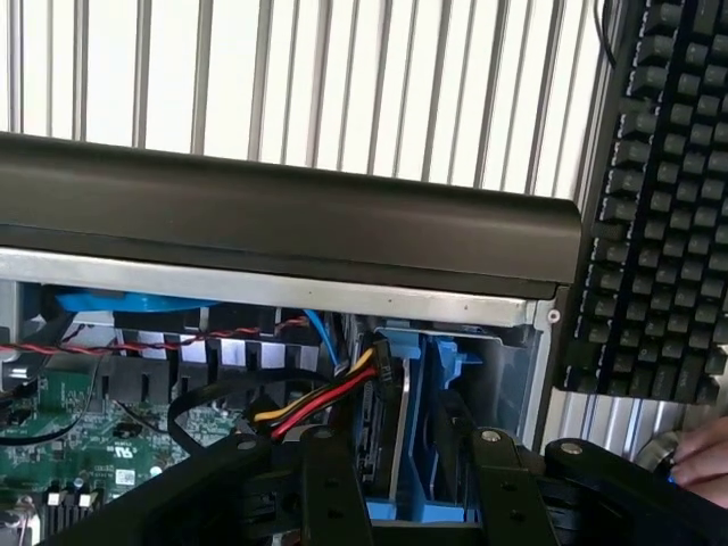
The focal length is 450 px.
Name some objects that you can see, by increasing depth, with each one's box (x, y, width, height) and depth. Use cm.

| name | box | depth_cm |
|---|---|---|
| blue cable | [303, 309, 35, 58] | 21.8 |
| black keyboard | [561, 0, 167, 404] | 31.4 |
| green circuit board | [0, 371, 234, 131] | 31.9 |

